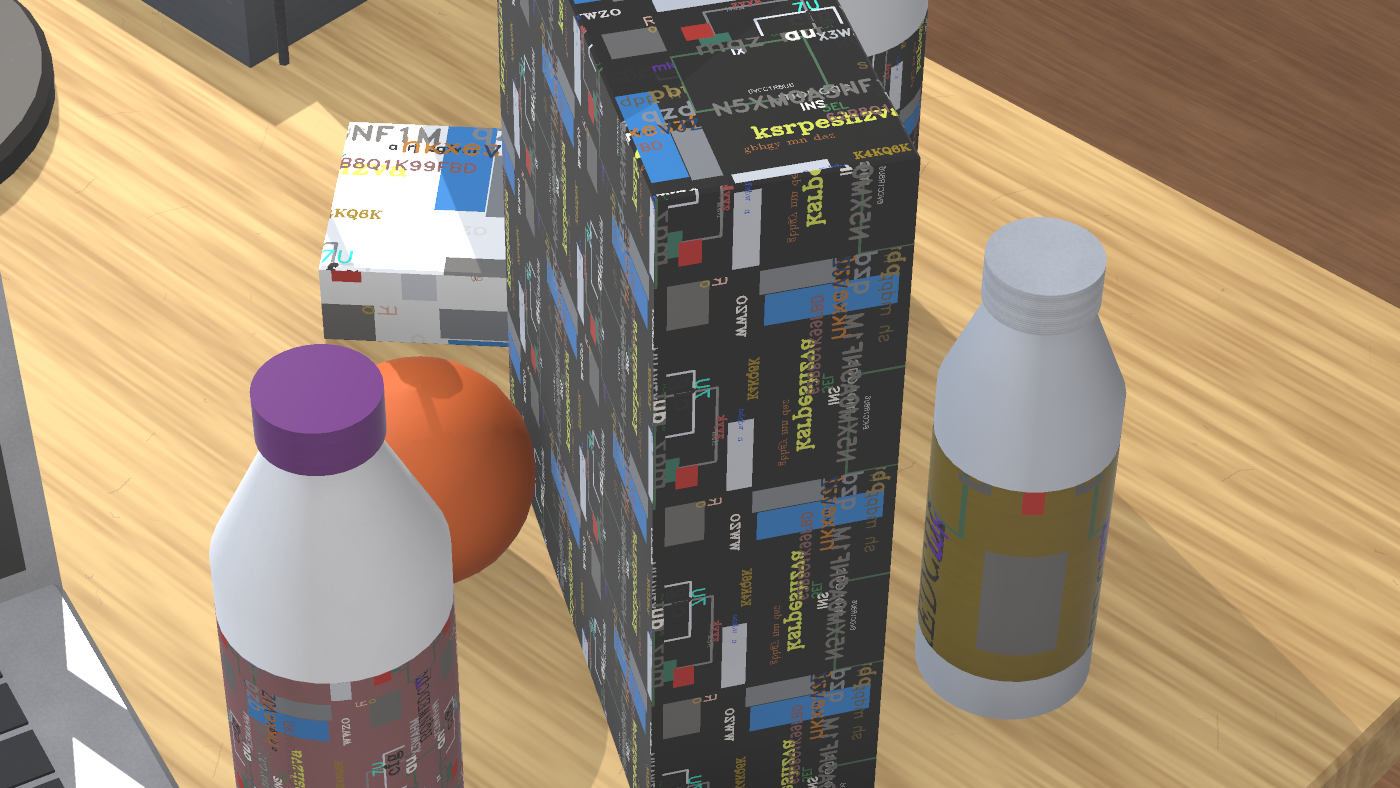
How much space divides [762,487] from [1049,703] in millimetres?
150

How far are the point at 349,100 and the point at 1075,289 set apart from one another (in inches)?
14.15

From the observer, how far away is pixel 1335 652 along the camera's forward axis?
3.037 ft

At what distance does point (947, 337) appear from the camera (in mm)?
1021

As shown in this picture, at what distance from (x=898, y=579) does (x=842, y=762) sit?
0.292 ft

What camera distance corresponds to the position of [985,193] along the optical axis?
1.072 metres

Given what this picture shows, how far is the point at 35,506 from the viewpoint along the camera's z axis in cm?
90.5

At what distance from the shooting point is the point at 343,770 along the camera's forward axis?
0.799 m

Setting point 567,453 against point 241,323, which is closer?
point 567,453

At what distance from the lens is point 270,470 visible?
2.497 ft

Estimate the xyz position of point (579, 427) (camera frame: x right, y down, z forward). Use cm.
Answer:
(-3.1, 0.9, 86.5)

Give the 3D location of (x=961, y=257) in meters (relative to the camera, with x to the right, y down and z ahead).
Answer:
(0.082, -0.043, 1.049)

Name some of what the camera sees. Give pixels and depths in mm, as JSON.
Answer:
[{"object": "bottle", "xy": [1021, 479], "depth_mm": 846}]

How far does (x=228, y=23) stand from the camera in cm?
111.0

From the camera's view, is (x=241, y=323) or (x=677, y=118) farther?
(x=241, y=323)

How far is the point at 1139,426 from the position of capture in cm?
99.2

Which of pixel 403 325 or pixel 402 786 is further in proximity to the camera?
pixel 403 325

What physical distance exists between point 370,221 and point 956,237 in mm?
185
